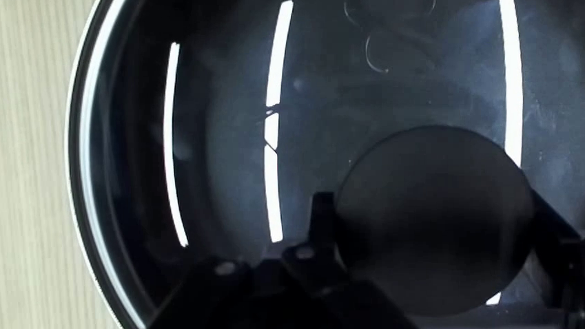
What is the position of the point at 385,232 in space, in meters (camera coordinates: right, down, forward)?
(0.027, 0.020, 0.145)

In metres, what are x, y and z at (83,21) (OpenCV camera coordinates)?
(-0.112, -0.077, 0.281)

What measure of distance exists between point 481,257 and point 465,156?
3.0 centimetres

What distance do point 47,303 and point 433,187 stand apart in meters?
0.26

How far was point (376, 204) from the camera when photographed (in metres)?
0.14

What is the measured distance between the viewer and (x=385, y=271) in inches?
5.74

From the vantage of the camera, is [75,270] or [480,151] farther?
[75,270]

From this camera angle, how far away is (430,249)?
0.14m

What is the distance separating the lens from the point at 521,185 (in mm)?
140

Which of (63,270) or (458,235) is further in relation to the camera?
(63,270)

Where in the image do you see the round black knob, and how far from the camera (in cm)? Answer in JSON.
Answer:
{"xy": [433, 219], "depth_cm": 14.2}

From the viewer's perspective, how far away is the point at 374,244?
0.479 feet

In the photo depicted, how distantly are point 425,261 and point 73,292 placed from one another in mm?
235

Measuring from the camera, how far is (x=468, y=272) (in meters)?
0.14

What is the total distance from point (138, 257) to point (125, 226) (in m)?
0.02

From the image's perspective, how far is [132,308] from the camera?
0.758ft

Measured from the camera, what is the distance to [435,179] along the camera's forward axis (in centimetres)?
14.2

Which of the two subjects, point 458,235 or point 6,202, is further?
point 6,202
